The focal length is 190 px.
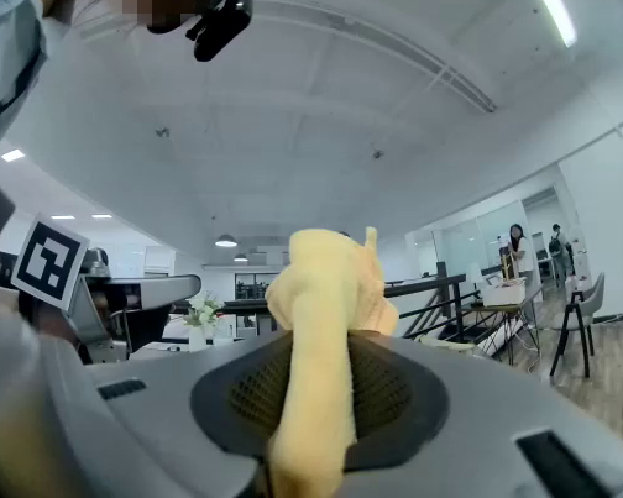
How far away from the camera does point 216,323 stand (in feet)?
2.362

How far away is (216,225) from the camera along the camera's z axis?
580.9cm

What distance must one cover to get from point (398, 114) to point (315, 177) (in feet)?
7.236

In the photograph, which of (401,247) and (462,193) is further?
(401,247)

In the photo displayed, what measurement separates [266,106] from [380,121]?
5.805 feet

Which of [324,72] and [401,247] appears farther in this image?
[401,247]

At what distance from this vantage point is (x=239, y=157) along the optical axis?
3265 mm

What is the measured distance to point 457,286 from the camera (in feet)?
4.957

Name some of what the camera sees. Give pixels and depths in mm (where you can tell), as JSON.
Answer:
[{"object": "dark railing", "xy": [443, 293], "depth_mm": 3186}, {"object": "yellow cloth", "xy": [320, 295]}]

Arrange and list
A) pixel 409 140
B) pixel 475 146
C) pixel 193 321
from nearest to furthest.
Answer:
pixel 193 321
pixel 475 146
pixel 409 140

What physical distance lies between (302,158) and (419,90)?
2.398 m

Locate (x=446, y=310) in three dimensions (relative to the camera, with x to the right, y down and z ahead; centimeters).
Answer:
(265.9, 127.5, 308.9)

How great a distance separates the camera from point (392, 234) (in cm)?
435.4

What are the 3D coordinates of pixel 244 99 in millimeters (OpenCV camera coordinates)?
(-973, -2058, 2058)

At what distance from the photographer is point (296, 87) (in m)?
1.954

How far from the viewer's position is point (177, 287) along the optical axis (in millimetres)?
181

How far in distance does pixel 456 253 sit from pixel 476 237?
0.746 meters

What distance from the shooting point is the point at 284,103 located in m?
2.160
